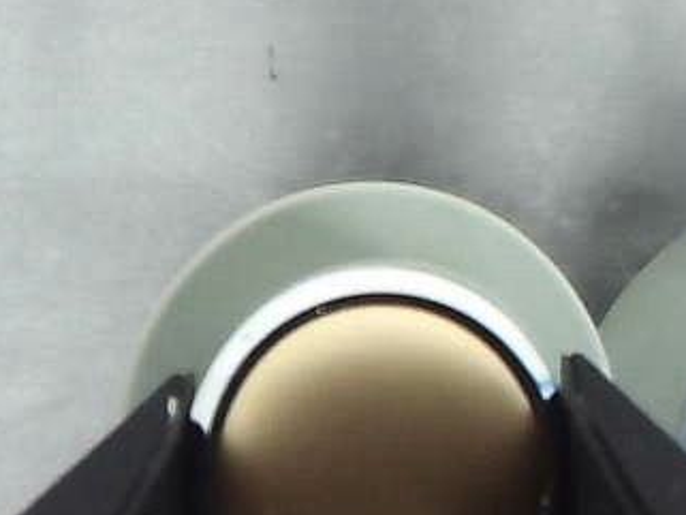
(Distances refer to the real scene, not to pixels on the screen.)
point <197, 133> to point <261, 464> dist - 32.2 centimetres.
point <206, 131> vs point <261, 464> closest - Point <261, 464>.
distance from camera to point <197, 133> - 42.0 centimetres.
